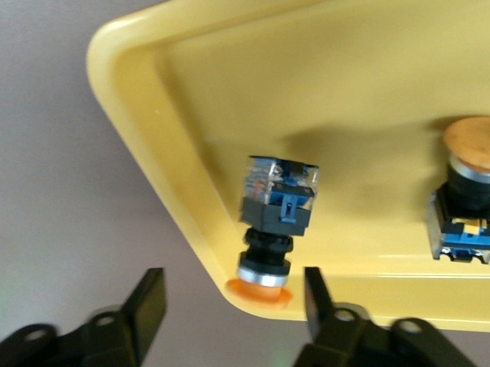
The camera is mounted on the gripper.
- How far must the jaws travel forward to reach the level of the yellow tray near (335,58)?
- Looks like 0.9 in.
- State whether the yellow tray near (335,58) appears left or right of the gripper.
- Right, as far as I can tell.
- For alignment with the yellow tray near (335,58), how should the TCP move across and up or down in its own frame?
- The gripper should go 2.0 in to the right and 4.3 in up.
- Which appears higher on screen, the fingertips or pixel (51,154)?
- In the image, pixel (51,154) appears higher than the fingertips.
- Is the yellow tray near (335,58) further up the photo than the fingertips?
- Yes.
